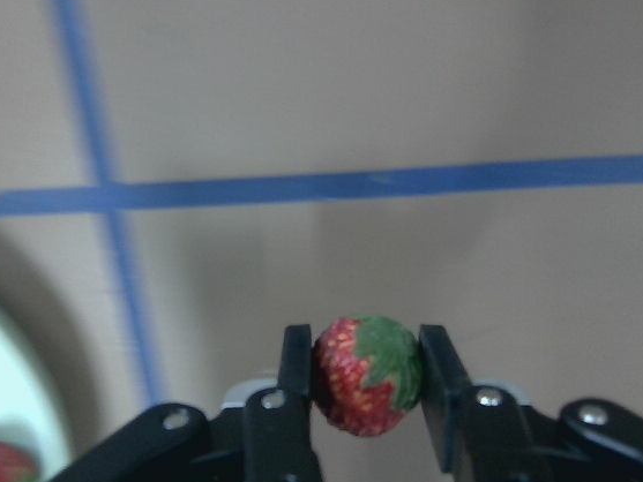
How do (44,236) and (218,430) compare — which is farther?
(44,236)

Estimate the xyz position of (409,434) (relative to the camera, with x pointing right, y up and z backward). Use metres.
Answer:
(0.036, -0.079, -0.221)

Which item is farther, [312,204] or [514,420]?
[312,204]

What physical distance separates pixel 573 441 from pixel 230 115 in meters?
0.141

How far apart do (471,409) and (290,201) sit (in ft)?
0.348

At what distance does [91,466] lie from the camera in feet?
0.307

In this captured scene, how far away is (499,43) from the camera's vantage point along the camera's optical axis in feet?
0.569

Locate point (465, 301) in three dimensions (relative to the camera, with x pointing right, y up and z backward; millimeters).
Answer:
(54, -23, -202)

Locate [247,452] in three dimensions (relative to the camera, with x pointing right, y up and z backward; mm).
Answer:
(-12, -35, -91)

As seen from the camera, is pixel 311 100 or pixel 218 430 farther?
pixel 311 100

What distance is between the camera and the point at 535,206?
19.0 centimetres

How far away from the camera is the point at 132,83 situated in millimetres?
184

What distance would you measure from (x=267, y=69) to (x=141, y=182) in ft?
0.200

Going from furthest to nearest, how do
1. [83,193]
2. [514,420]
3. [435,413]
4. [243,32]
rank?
[83,193] > [243,32] > [435,413] > [514,420]

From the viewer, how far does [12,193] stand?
199mm

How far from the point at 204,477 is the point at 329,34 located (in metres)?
0.136

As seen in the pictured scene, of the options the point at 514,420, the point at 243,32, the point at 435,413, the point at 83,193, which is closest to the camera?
the point at 514,420

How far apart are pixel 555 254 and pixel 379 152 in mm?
74

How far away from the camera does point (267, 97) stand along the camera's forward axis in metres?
0.183

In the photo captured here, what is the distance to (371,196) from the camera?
192mm

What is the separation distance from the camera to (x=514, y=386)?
0.211 metres

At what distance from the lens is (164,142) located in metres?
0.190

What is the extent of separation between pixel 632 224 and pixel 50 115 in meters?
0.209
